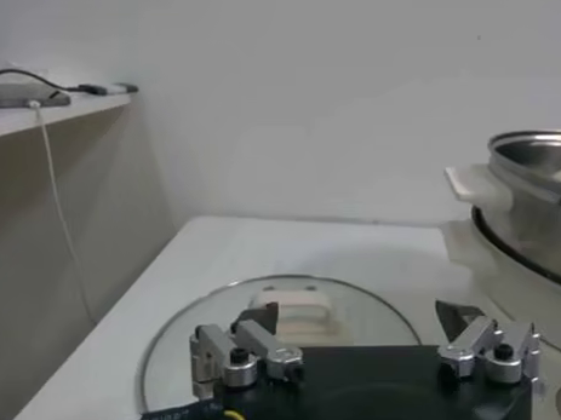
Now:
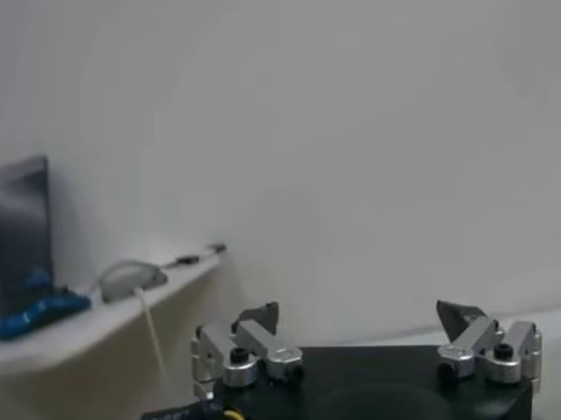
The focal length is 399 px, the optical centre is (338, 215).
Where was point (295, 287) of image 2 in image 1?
[203, 150]
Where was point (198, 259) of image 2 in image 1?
[105, 92]
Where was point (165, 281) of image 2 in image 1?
[67, 103]
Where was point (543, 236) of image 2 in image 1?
[436, 165]
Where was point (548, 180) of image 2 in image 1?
[457, 118]
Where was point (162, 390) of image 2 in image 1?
[40, 217]
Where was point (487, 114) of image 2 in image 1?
[429, 39]
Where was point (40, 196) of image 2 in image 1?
out of view
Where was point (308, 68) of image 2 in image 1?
out of view
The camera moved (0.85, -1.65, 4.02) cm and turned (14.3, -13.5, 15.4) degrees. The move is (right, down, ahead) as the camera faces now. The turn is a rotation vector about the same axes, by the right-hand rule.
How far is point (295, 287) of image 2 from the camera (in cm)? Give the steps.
In image 1: (203, 150)
Lens distortion: small
With the camera's turn undone = (203, 150) rotated by (-14.3, 13.5, -15.4) degrees = (303, 274)
Disparity in y = 274 - 287 = -13 px
Pixels from centre = 274 - 215 = 59 px
Depth = (focal length * move down - pixels from centre * move ahead) / disparity = (399 * (-1.65) - 59 * 4.02) / (-13) = (-658.35 - 237.18) / (-13) = -895.53 / (-13) = 68.9 cm
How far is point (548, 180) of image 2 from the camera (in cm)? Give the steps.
In image 1: (457, 118)
Lens distortion: small
With the camera's turn undone = (457, 118) rotated by (-14.3, 13.5, -15.4) degrees = (541, 172)
Disparity in y = 172 - 180 = -8 px, too small to triangulate
Depth ~ 58.7 cm
